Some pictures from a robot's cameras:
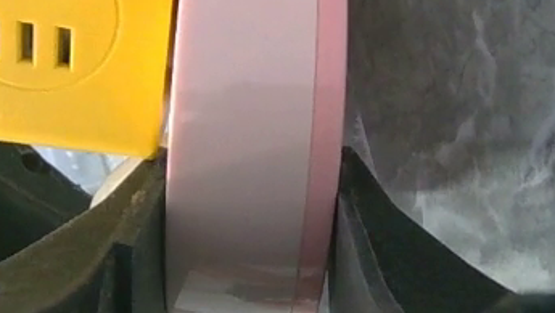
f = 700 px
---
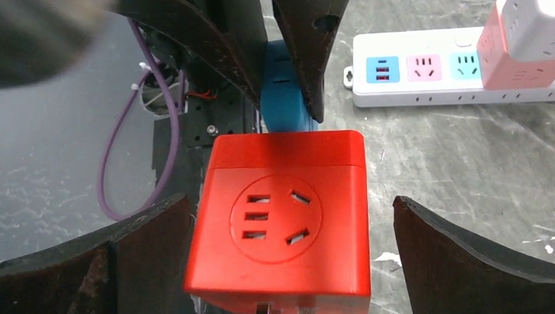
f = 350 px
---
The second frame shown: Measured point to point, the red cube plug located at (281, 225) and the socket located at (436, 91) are eleven inches apart.
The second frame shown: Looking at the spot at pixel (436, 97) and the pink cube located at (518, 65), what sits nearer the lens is the pink cube located at (518, 65).
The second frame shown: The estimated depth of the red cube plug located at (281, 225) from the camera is four inches.
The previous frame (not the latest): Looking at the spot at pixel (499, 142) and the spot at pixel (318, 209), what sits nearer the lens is the spot at pixel (318, 209).
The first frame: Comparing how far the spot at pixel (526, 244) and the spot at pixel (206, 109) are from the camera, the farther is the spot at pixel (526, 244).
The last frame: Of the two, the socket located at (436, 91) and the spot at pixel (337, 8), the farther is the socket located at (436, 91).
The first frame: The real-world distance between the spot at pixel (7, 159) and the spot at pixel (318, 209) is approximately five inches.
